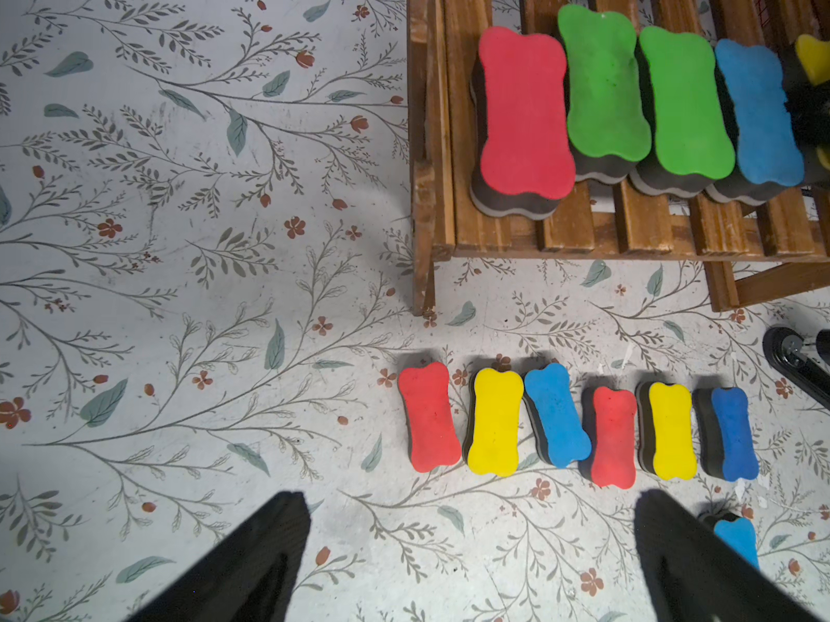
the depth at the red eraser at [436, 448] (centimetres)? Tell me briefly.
Depth: 24.8cm.
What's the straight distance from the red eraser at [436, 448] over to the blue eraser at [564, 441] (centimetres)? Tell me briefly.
approx 9.8cm
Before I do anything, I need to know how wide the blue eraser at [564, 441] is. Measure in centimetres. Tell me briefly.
It's about 3.5cm across.
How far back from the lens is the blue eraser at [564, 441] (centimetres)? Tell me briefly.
About 26.6cm.
